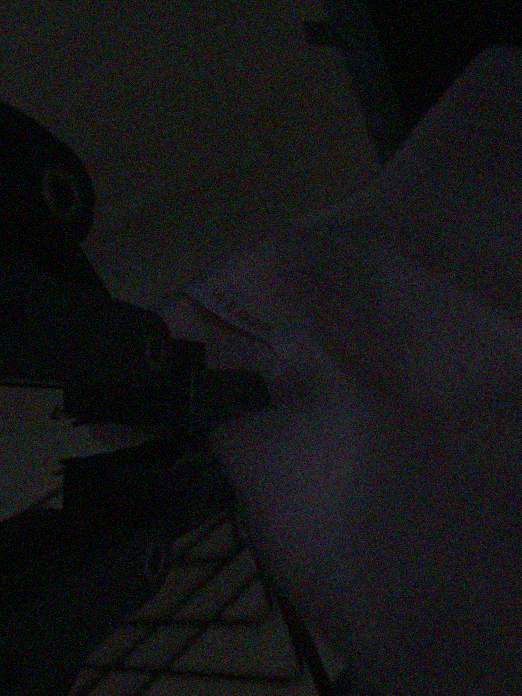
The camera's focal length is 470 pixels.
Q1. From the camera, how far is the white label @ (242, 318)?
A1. The distance from the camera to the white label @ (242, 318) is 0.141 m.

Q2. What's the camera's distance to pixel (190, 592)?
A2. The range from the camera to pixel (190, 592) is 0.340 m.

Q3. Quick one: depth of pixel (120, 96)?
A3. Along the camera's viewing axis, pixel (120, 96) is 0.337 m out.

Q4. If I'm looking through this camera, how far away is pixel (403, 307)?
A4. The depth of pixel (403, 307) is 0.144 m.

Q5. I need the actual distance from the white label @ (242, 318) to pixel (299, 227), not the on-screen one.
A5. A straight line from the white label @ (242, 318) to pixel (299, 227) would be 0.037 m long.

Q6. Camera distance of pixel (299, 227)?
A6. Pixel (299, 227) lies at roughly 0.154 m from the camera.

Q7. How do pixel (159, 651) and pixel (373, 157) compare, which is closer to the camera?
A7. Of pixel (159, 651) and pixel (373, 157), the camera is closer to pixel (159, 651).

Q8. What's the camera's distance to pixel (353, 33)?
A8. Pixel (353, 33) appears at a camera distance of 1.397 m.

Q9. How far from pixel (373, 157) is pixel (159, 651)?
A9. A straight line from pixel (159, 651) to pixel (373, 157) would be 0.485 m long.

